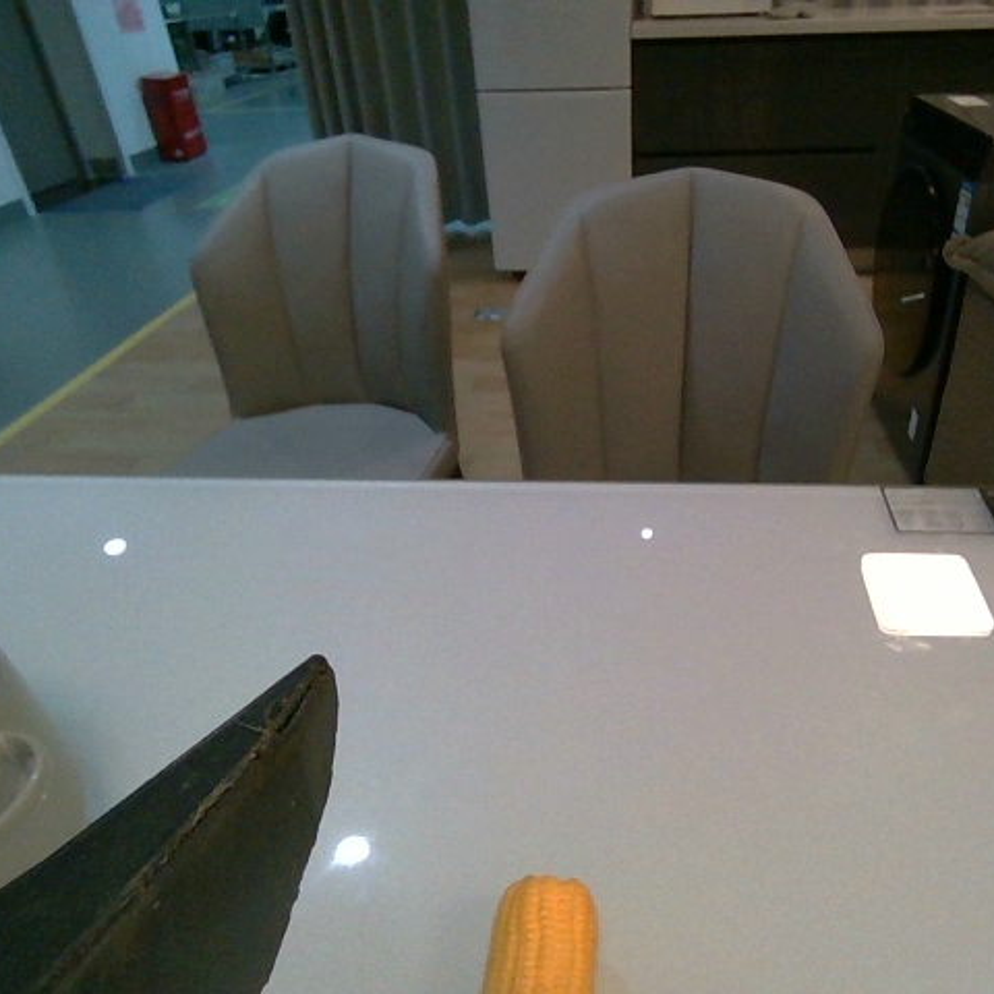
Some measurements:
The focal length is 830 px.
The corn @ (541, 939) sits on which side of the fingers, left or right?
Hmm, left.
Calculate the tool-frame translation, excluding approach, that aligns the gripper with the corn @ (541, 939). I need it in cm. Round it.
You'd move 4 cm to the left and 27 cm down.
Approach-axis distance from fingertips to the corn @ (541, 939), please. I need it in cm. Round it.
It's 14 cm.
